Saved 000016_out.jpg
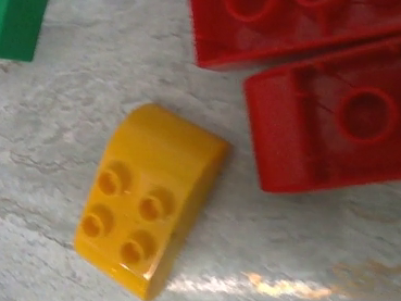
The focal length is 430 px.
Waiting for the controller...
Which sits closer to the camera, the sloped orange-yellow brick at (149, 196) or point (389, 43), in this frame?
point (389, 43)
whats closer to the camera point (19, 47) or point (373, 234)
point (373, 234)
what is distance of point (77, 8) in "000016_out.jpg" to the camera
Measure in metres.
0.155 m
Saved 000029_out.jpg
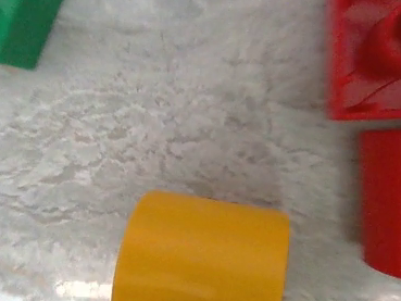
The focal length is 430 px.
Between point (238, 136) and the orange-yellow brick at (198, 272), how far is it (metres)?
0.043 m
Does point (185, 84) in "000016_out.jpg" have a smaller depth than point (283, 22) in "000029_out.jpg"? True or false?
false
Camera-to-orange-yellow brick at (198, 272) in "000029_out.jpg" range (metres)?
0.079 m
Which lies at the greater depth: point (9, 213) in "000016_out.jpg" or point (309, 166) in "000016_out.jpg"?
point (9, 213) in "000016_out.jpg"
